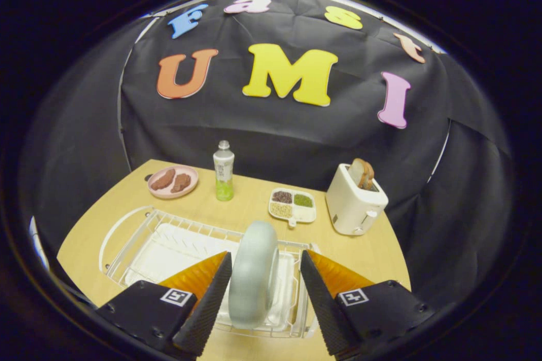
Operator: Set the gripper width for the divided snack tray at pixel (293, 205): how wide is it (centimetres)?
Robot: 17.2 centimetres
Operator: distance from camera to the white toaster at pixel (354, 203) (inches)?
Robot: 16.2 inches
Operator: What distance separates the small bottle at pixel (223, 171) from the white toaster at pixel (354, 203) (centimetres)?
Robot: 39.7 centimetres
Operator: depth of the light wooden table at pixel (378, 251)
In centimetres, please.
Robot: 43.8 centimetres
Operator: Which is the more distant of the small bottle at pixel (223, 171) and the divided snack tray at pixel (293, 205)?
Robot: the divided snack tray
